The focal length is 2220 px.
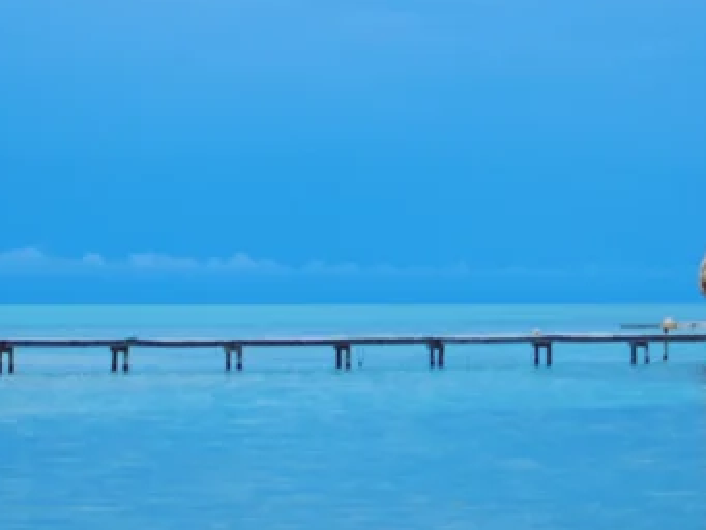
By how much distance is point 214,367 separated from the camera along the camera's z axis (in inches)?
2459

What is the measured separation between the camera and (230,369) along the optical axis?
60.1 metres

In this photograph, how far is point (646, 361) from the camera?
183ft

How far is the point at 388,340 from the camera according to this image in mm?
52049

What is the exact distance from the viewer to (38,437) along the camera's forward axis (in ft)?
103

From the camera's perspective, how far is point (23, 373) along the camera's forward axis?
182 ft

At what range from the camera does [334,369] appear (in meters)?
58.9

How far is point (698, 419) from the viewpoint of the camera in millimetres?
34108

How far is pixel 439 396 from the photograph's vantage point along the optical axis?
44394 millimetres
